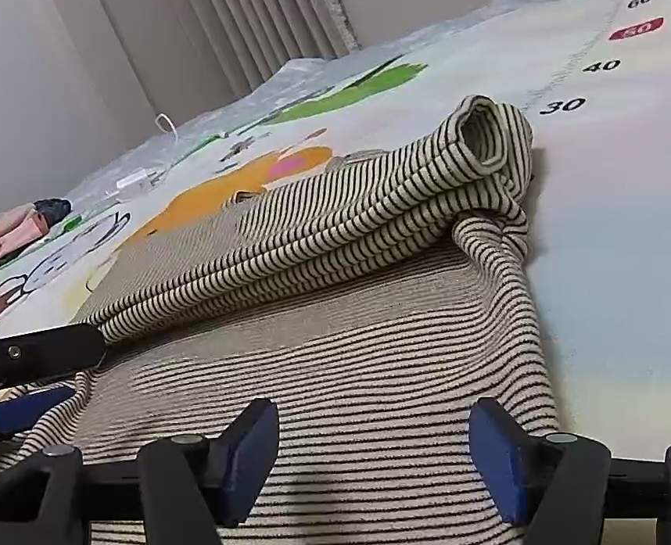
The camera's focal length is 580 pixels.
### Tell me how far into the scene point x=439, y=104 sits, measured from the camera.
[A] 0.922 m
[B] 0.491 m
B

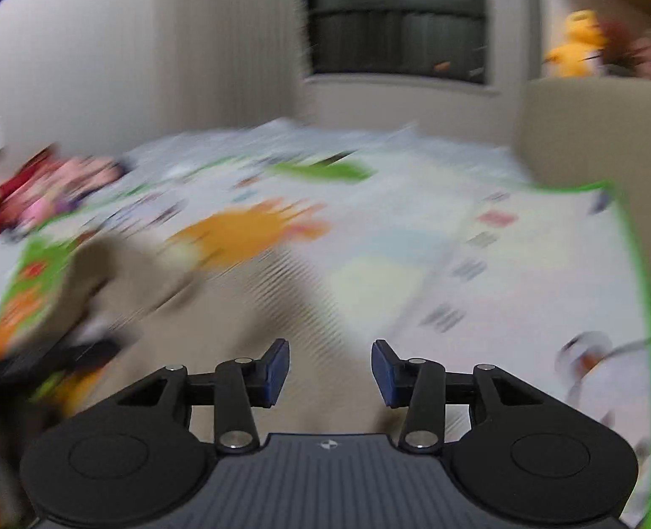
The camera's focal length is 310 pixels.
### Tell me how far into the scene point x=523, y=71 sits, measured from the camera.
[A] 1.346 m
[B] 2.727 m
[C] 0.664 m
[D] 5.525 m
A

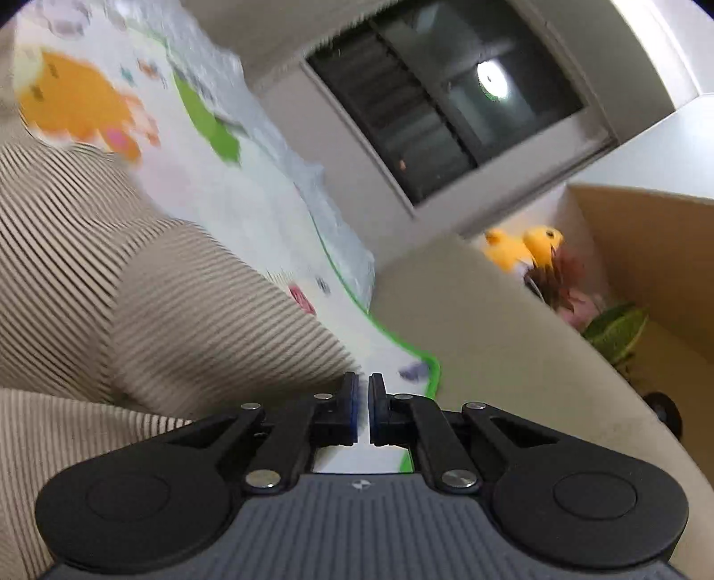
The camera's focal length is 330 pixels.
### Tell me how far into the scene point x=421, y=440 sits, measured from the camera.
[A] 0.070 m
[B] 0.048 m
A

